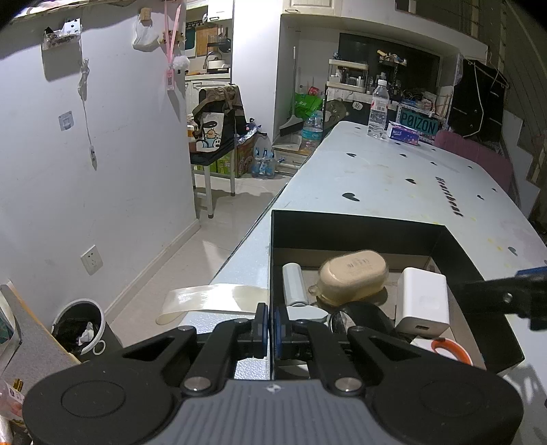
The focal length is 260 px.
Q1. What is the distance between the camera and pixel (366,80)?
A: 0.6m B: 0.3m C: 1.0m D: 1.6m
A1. D

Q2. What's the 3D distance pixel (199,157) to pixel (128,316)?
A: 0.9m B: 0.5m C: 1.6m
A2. A

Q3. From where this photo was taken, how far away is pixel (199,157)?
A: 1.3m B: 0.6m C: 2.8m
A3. A

